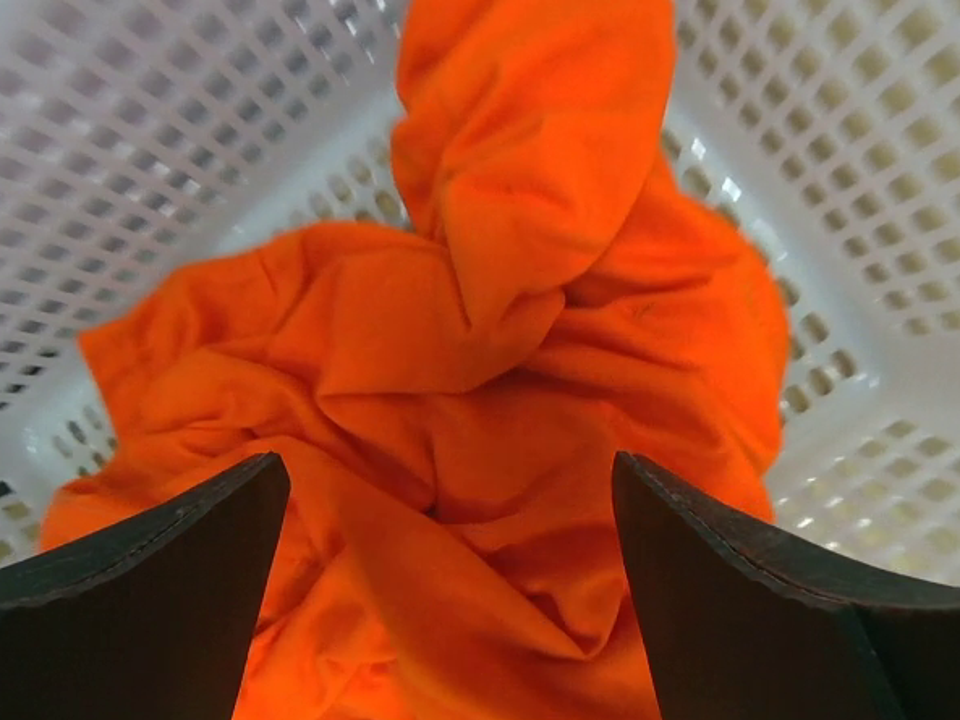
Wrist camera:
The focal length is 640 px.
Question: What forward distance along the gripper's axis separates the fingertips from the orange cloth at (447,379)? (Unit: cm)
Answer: 4

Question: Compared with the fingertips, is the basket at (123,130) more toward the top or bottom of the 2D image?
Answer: top

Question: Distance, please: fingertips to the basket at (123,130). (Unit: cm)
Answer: 13

